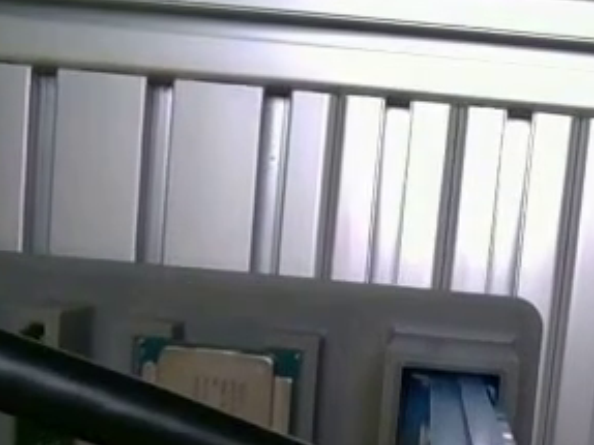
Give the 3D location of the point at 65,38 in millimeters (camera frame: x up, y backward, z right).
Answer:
(60, -296, -76)

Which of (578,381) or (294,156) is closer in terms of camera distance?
(578,381)

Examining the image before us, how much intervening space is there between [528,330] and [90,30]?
0.177 metres

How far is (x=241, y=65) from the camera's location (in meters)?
0.284

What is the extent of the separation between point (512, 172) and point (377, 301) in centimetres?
6.2

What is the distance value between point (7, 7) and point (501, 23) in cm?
16.5

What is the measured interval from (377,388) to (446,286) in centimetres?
4.1

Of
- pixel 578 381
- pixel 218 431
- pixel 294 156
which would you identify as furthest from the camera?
pixel 294 156

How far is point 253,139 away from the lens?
0.282m

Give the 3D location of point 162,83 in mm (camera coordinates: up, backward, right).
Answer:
(46, -291, -44)

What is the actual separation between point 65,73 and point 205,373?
11.3 cm

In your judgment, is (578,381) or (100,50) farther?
(100,50)

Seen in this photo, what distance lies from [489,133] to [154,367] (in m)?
0.132

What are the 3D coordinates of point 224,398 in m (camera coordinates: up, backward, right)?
(-0.056, -0.259, -0.023)

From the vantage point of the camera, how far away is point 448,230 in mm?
269

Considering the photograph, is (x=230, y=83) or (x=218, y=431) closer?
(x=218, y=431)

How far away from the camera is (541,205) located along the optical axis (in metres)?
0.264

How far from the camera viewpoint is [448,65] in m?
0.271

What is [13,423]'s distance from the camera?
0.936 ft

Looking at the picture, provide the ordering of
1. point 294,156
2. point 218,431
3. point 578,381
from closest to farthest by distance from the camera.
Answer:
1. point 218,431
2. point 578,381
3. point 294,156

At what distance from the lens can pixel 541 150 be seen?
0.868 ft

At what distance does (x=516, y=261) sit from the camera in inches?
10.39

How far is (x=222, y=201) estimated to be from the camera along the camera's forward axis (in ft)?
0.928
